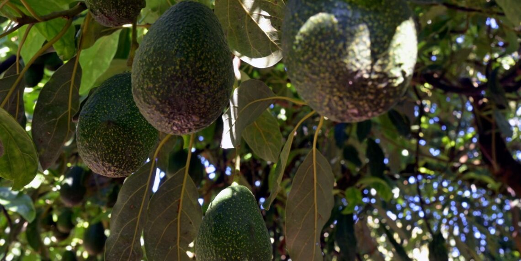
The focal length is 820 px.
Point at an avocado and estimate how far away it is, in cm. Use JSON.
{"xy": [114, 130], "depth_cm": 73.4}
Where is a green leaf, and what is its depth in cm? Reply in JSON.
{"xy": [56, 113], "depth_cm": 86.1}
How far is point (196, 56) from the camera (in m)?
0.649
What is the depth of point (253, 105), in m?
0.805
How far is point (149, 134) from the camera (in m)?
0.756
